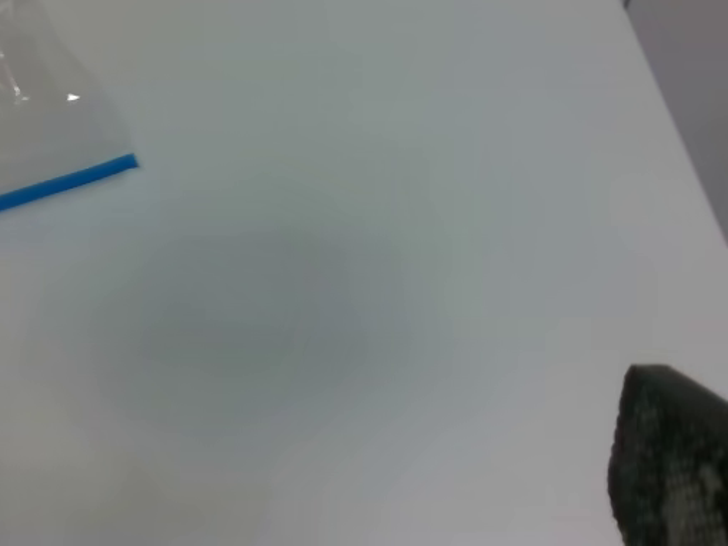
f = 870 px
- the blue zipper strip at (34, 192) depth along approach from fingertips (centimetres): 36.7
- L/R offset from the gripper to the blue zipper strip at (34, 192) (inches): left by 5.0
